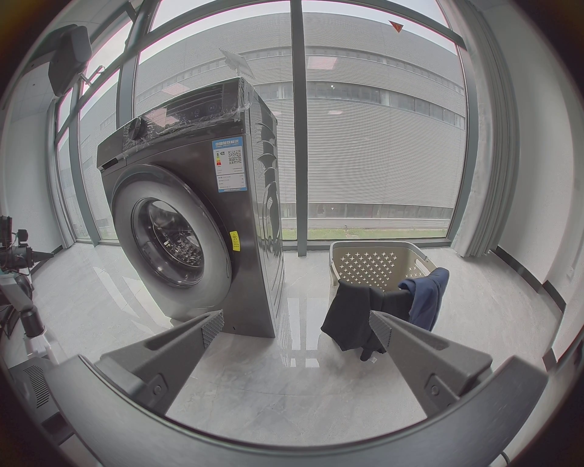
### What's the z-distance of point [299, 202] from the camera?
97.2 cm

### What depth would a depth sensor at the camera report for point [343, 223]?
119.5 cm

### So how far away from us is point [228, 115] in this picture?
24.1 cm

### Report the depth value at point [338, 143].
94.2 cm

### Say how far point [343, 223] is from point [228, 115].
109.4 cm

### For this image, determine the depth of point [178, 318].
60.4 cm

